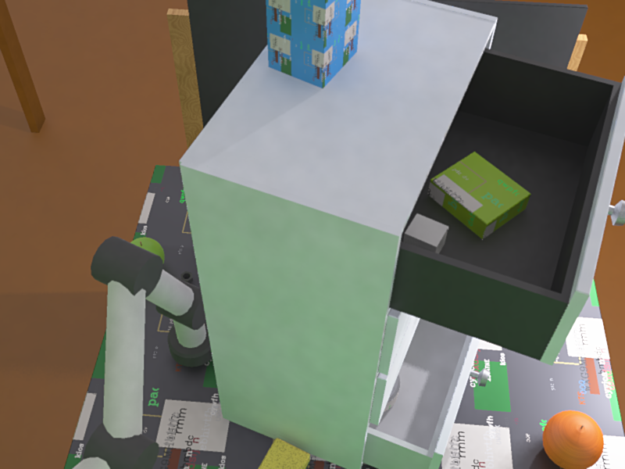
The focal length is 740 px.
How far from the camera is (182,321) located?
1.089 metres

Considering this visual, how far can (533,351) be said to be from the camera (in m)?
0.727

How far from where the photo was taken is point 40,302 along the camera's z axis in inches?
88.48

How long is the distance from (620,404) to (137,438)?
1621 millimetres

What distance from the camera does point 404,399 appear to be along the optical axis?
114.1 cm

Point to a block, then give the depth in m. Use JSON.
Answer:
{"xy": [426, 234], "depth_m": 0.792}

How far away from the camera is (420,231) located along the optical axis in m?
0.794

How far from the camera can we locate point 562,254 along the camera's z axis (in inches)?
30.99

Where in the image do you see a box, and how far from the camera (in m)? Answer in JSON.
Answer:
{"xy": [478, 195], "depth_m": 0.834}

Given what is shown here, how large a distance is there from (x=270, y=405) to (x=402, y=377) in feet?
0.797

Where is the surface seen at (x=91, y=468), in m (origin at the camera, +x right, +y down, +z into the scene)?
(-0.250, 0.265, 0.843)

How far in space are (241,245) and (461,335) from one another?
1.868 feet

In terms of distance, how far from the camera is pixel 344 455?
1.050 m

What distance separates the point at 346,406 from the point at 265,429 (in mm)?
207

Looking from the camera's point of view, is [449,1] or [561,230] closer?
[561,230]

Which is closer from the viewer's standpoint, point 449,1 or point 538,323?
point 538,323

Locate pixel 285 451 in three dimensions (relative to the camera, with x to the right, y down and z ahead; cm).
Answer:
(-3.9, 31.2, 107.0)

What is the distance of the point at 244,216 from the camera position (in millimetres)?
731

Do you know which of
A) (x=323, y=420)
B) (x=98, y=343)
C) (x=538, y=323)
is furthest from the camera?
(x=98, y=343)
